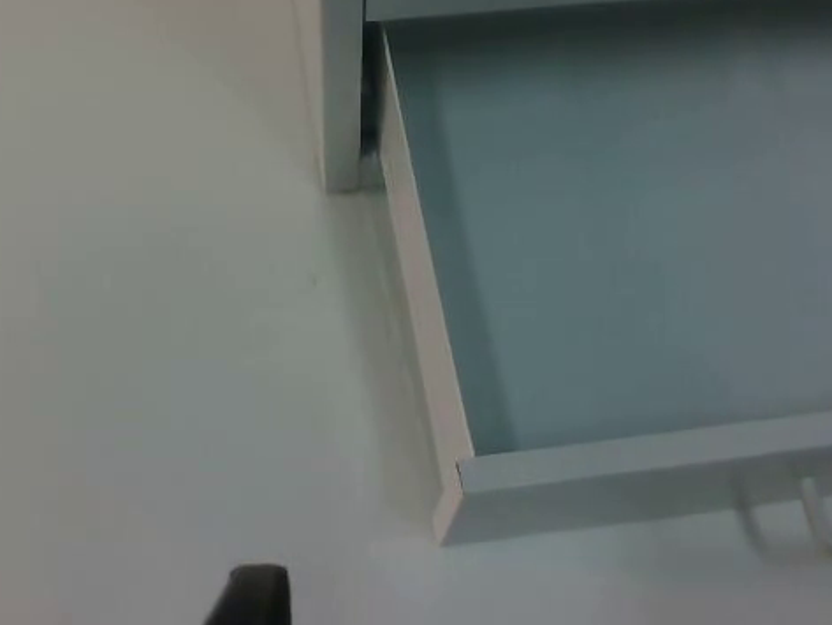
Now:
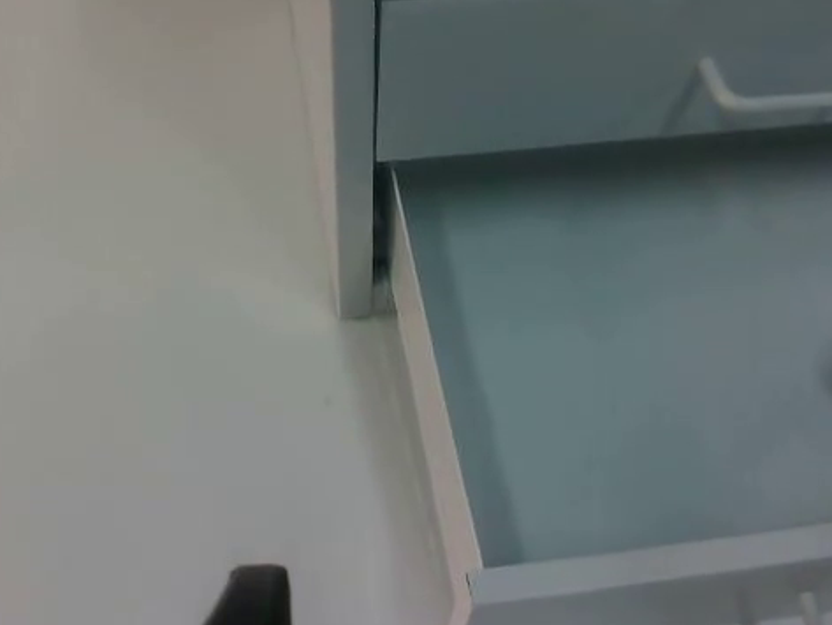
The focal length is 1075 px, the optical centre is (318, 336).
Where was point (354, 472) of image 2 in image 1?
[341, 356]
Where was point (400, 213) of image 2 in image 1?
[391, 81]
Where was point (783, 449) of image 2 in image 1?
[786, 331]
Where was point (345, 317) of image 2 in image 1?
[331, 191]
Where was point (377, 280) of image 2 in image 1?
[365, 153]
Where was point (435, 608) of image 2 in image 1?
[423, 494]
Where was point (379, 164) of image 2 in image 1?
[368, 24]
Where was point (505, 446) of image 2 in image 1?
[498, 328]
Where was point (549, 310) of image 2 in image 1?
[547, 185]
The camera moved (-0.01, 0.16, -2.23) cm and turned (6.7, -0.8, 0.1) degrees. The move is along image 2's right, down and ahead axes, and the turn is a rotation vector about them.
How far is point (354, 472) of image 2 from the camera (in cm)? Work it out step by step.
In image 1: (341, 356)
Lens distortion: small
With the camera's turn undone = (341, 356) rotated by (-6.7, 0.8, -0.1) degrees = (356, 483)
Shift in y = 483 - 472 = 11 px
Pixels from centre = 483 - 336 = 147 px
Depth = (focal length · move down - pixels from centre · move ahead) / shift = (1075 · 0.16 - 147 · (-2.23)) / 11 = (172 - (-327.81)) / 11 = 499.81 / 11 = 45.4 cm
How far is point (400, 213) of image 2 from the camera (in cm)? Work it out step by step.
In image 1: (391, 81)
Lens distortion: small
With the camera's turn undone = (391, 81) rotated by (-6.7, 0.8, -0.1) degrees = (404, 210)
Shift in x = 404 - 400 = 4 px, too small to triangulate
Estimated depth ≈ 44.0 cm
